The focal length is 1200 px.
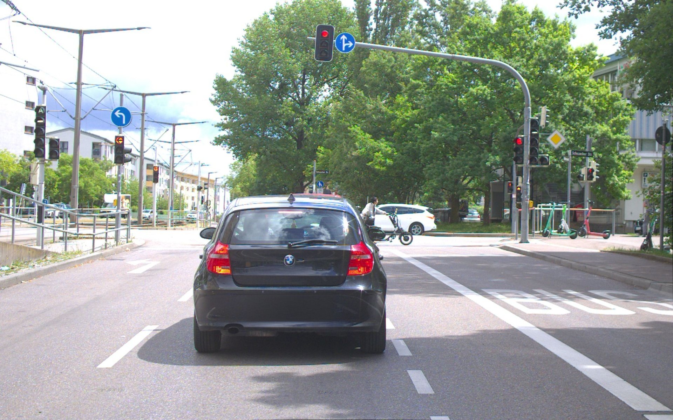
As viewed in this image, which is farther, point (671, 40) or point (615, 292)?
point (671, 40)

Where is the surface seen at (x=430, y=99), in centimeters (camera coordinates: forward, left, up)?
(7306, -589, 646)

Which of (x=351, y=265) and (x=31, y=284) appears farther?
(x=31, y=284)

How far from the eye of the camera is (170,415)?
802cm

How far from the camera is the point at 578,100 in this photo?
61167mm

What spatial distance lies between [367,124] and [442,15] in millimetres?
8508

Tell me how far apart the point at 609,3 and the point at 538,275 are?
512 cm

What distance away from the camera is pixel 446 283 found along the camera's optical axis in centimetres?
1997

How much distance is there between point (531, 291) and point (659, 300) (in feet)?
6.97

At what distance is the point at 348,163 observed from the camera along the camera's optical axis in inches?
3001

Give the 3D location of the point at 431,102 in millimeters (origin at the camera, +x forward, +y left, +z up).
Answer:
(71355, -5784, 6107)

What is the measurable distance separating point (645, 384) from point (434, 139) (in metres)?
59.2

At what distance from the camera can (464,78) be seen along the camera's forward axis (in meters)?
67.0

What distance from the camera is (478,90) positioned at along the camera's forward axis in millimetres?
66022

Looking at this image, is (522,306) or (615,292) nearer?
(522,306)

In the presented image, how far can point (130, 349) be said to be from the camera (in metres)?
11.1

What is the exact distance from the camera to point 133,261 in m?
25.2

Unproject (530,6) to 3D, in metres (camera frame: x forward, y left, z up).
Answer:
(65.56, -10.71, 10.84)

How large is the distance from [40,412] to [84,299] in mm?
8079

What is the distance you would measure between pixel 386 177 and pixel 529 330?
63796mm

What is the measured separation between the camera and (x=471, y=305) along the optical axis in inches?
628

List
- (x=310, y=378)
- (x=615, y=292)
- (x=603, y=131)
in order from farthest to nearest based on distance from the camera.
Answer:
(x=603, y=131) → (x=615, y=292) → (x=310, y=378)

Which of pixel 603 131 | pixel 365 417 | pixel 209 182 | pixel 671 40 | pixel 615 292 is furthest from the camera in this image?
pixel 209 182
